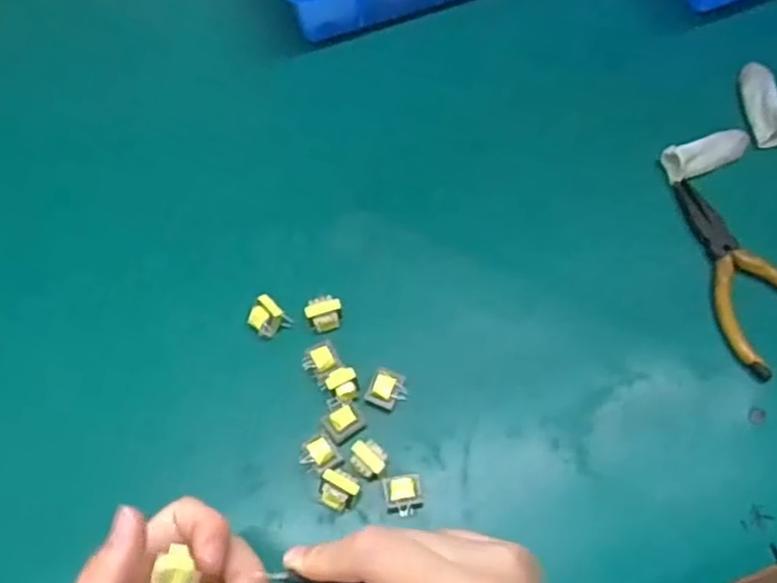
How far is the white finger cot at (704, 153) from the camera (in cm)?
47.2
